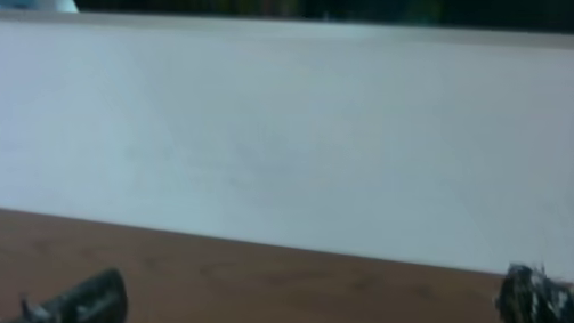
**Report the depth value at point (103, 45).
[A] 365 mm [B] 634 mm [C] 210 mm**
B

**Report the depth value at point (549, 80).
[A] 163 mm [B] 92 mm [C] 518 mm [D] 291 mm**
C

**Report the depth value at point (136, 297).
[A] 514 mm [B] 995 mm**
A

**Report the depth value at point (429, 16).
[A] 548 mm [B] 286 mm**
A

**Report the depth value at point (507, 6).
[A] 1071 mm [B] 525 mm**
B

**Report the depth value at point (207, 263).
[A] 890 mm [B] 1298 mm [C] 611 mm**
C

